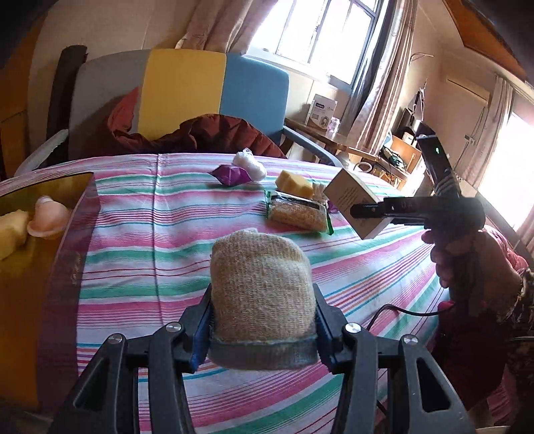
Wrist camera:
Question: Does the width of the purple packet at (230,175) fall short of 2.2cm? Return a boolean.
Answer: false

Question: Hey, the place where the purple packet at (230,175) is: how would the striped cloth at (164,213) have to move to get there, in the camera's left/right, up/down and forward/back? No need to be exact.
Answer: 8cm right, 7cm up and 7cm forward

